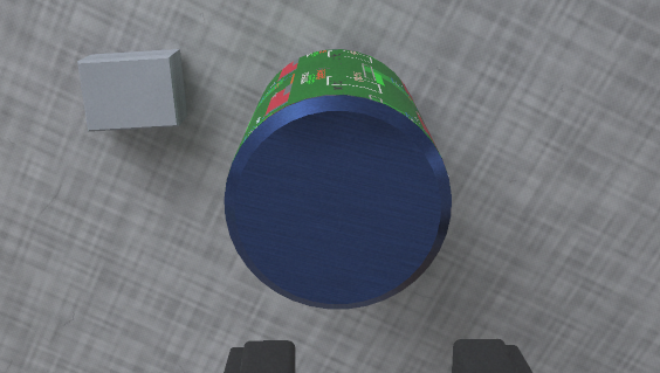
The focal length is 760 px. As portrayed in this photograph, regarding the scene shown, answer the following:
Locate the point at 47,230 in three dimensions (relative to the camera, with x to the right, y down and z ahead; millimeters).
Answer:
(-137, 22, 364)

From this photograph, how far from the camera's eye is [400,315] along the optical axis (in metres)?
0.38

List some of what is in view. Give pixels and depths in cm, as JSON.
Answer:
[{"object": "can", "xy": [337, 184], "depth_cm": 24.1}, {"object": "block", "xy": [132, 90], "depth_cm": 32.0}]

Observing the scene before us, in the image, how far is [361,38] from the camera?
335 mm

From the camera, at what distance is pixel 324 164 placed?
0.24m

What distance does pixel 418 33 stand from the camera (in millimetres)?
334

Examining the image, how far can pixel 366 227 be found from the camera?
0.24 m

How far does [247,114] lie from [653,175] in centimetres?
18.9

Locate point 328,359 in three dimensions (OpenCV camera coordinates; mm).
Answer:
(-1, 88, 386)

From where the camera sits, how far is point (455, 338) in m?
0.38

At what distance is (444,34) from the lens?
13.17 inches

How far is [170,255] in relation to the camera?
0.37 m
